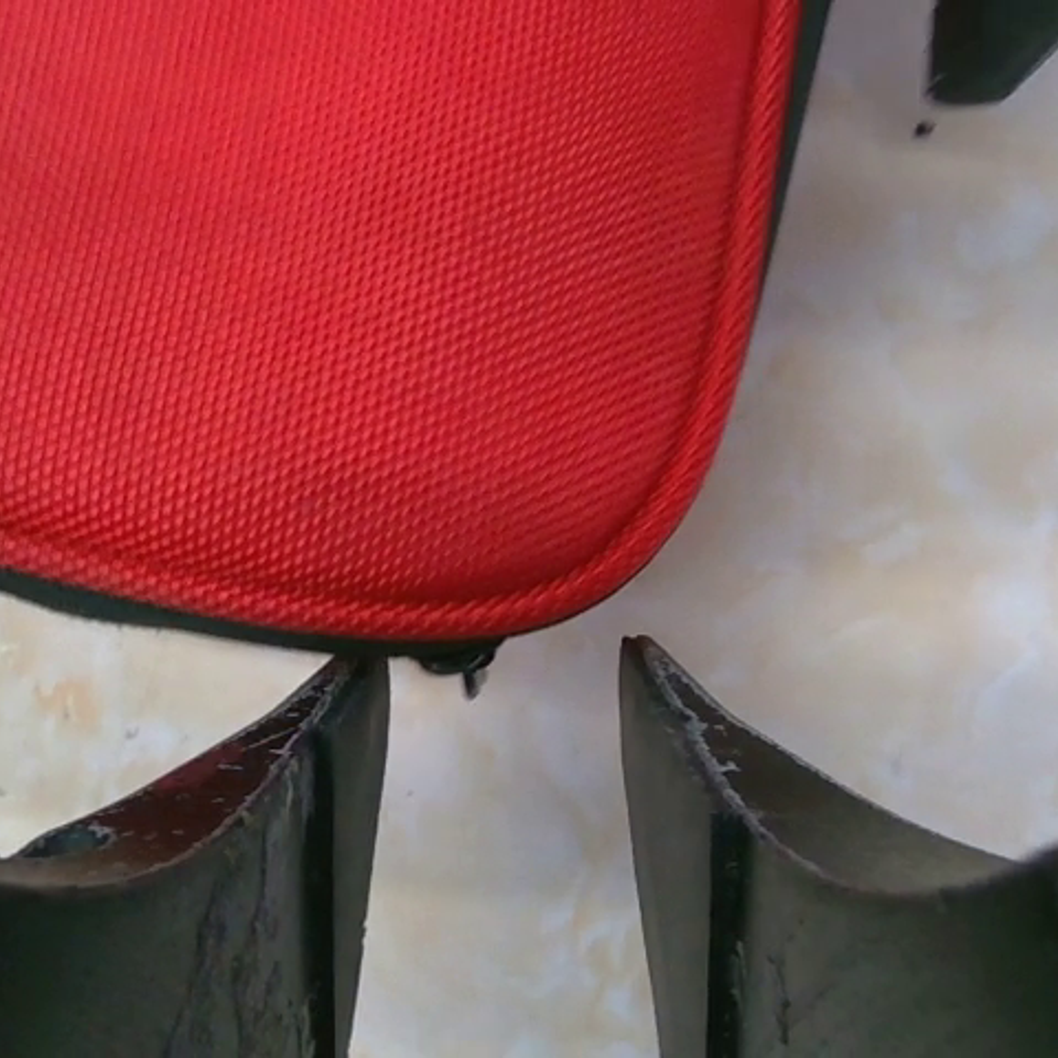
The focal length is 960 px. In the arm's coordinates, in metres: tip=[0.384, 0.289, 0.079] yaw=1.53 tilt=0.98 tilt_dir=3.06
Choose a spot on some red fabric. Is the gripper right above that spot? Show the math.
Red fabric: at (208, 307)
Spot straight below the gripper: (490, 659)
Gap right in the image ≈ -0.038 m
Gap up in the image ≈ 0.044 m
Image right, in the arm's axes = (cos(yaw), sin(yaw)) = (cos(1.53), sin(1.53)) = (0.041, 0.999)
Image up, in the arm's axes = (-sin(yaw), cos(yaw)) = (-0.999, 0.041)
Move = gap right × image right + gap up × image up = -0.038 × (0.041, 0.999) + 0.044 × (-0.999, 0.041) = (-0.046, -0.036) m
Target = tip + move = (0.384, 0.289) + (-0.046, -0.036) = (0.338, 0.253) m
Distance to move = √((-0.046)² + (-0.036)²) = 0.058 m
Lined up (within 0.02 m)? 0.058 ≥ 0.02, so no
